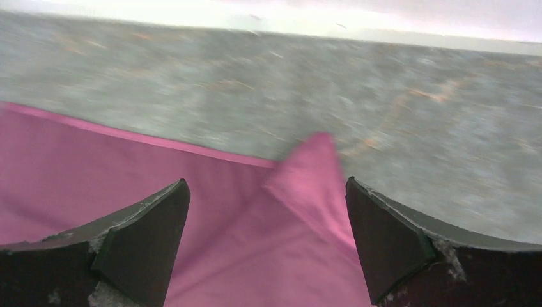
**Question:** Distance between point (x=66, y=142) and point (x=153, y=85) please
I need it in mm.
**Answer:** About 106 mm

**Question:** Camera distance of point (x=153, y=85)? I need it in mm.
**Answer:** About 298 mm

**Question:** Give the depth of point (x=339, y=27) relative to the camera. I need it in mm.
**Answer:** About 322 mm

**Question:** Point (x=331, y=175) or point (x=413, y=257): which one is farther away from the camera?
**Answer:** Point (x=331, y=175)

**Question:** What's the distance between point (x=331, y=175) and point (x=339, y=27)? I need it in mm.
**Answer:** About 174 mm

